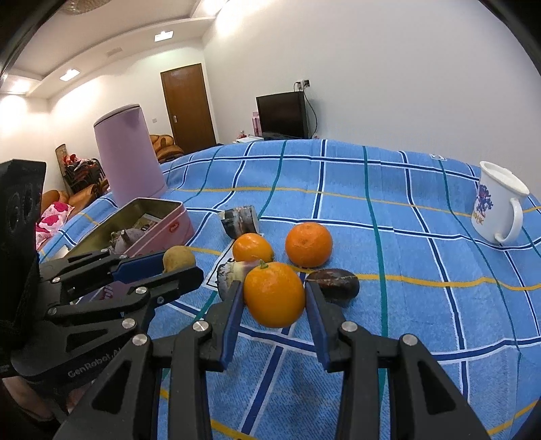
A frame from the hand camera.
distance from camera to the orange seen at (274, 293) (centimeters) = 11
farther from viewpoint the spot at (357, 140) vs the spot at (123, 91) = spot at (123, 91)
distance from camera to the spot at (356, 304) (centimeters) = 16
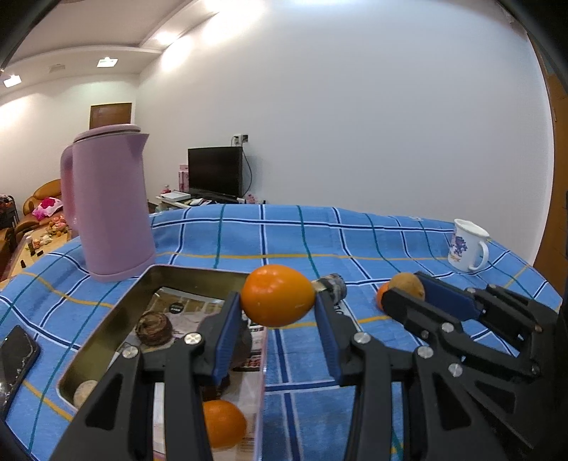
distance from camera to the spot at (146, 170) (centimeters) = 299
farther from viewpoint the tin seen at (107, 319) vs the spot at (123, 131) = spot at (123, 131)
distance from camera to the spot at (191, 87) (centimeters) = 194
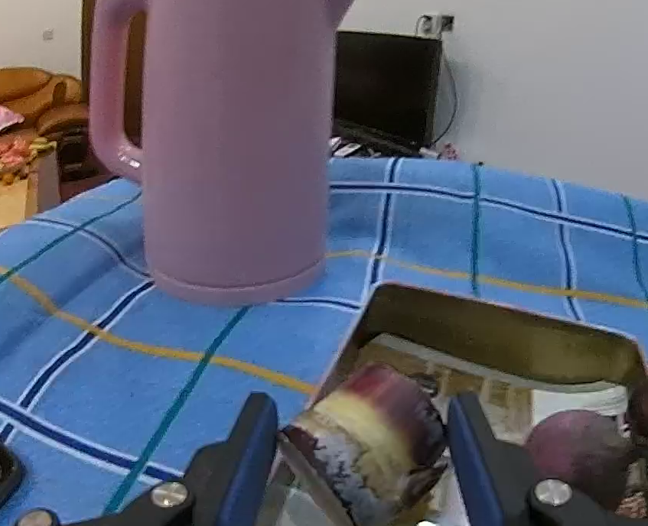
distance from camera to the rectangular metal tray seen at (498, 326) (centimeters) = 24
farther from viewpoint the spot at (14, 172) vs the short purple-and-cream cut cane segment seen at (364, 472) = spot at (14, 172)
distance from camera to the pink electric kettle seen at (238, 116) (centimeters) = 26
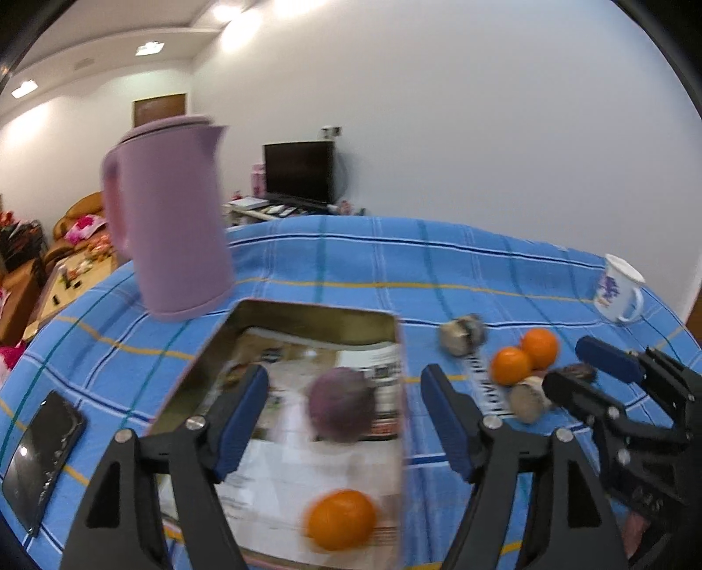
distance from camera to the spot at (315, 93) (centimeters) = 155
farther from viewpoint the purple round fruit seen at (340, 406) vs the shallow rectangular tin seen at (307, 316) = shallow rectangular tin
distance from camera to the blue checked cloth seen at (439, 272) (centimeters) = 37
